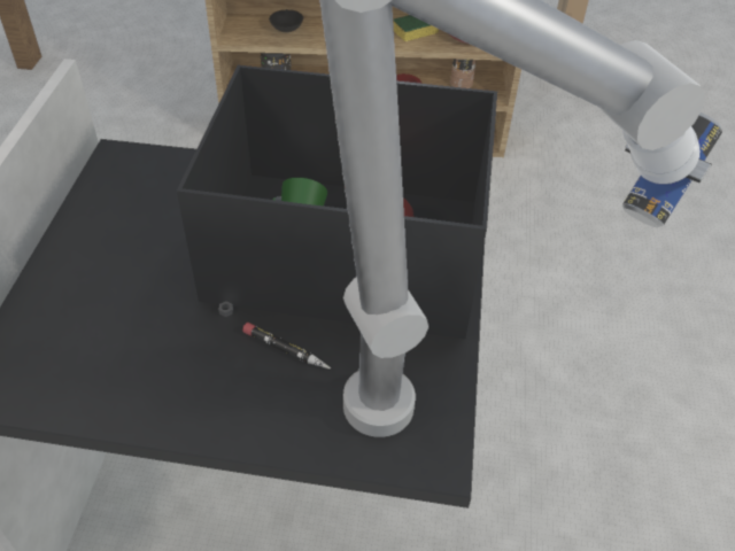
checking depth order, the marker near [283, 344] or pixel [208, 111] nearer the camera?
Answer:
The marker near [283, 344]
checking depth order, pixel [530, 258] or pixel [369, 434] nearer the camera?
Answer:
Pixel [369, 434]
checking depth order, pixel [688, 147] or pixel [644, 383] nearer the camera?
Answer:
Pixel [688, 147]
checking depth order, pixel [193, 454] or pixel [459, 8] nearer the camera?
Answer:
Pixel [459, 8]
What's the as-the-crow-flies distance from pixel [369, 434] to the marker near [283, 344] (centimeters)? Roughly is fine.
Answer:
~18 cm
